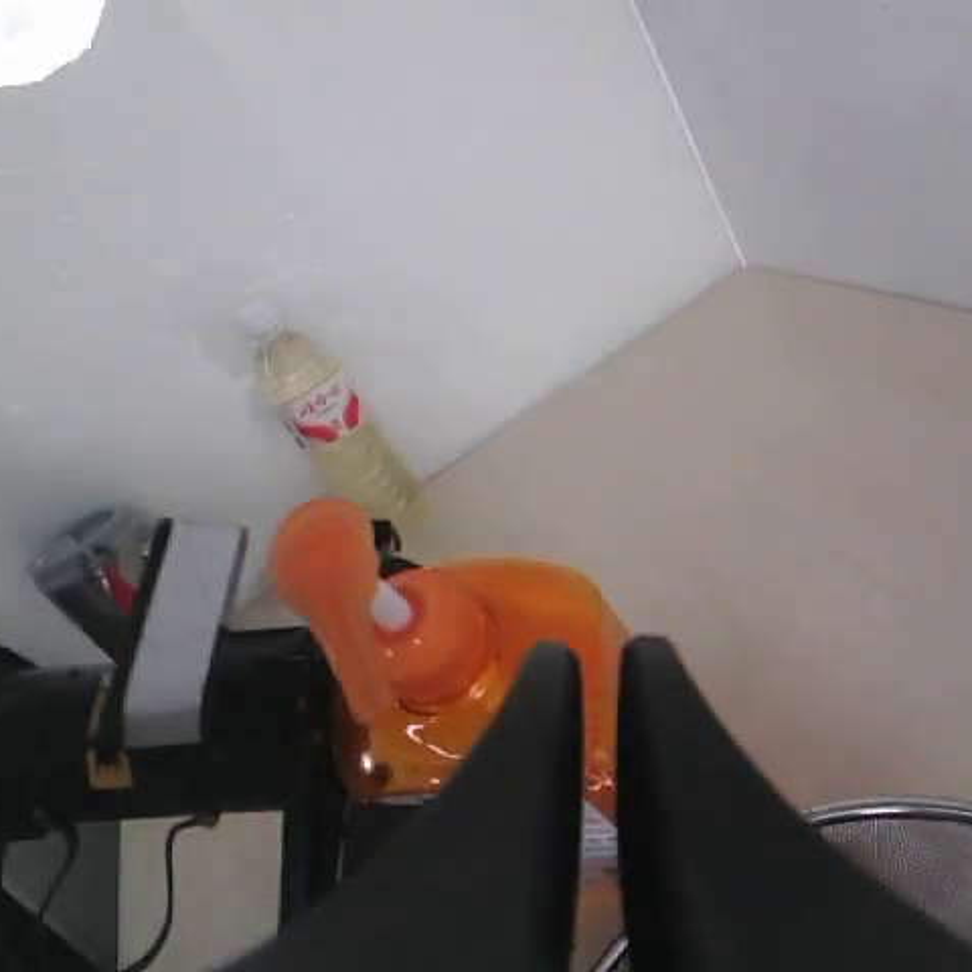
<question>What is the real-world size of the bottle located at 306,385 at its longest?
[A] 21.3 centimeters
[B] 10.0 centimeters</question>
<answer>[A]</answer>
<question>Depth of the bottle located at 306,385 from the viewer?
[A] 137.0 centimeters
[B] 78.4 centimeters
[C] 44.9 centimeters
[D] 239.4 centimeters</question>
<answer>[B]</answer>
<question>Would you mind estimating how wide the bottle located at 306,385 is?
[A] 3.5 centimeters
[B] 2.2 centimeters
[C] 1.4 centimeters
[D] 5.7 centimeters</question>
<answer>[D]</answer>
